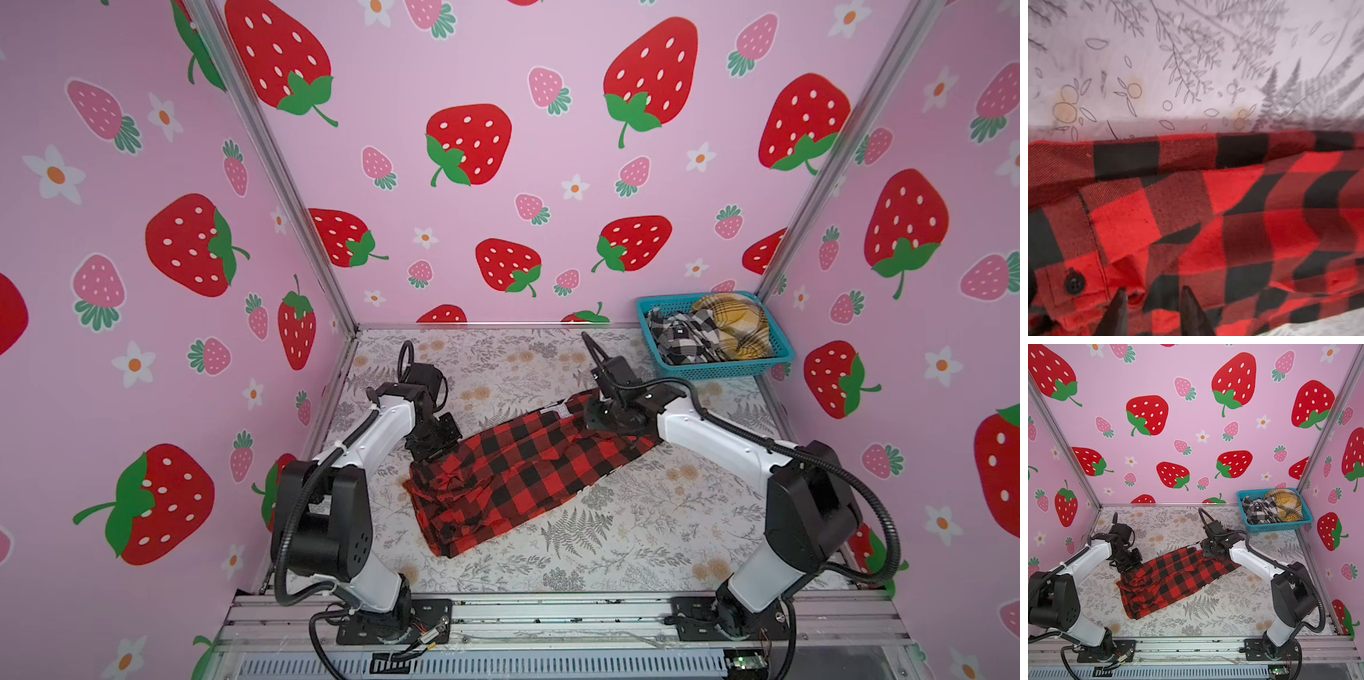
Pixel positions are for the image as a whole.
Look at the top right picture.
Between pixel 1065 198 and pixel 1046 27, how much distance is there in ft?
0.26

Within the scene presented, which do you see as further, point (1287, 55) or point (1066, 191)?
point (1287, 55)

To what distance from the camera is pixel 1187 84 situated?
0.416ft

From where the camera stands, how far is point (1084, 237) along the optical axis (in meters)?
0.11

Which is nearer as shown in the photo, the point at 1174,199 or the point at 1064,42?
the point at 1064,42

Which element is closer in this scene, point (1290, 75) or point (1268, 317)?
point (1290, 75)

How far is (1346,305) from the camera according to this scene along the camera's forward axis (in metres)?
0.31

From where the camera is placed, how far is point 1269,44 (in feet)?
0.46

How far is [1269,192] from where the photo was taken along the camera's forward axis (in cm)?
17.1

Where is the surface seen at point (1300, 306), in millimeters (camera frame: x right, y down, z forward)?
(126, 163, 278)

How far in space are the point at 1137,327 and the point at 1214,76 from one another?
0.20 meters

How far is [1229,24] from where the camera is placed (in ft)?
0.41

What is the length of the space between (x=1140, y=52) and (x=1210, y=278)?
0.516 ft

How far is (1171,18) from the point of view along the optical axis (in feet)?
0.36

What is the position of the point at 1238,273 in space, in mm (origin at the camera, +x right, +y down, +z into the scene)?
(33, 80, 172)

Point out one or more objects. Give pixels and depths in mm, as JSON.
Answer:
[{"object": "smooth black button", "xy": [1075, 282], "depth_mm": 114}]

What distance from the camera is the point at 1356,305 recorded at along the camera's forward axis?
0.32 meters

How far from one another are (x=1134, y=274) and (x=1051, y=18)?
14.9 centimetres
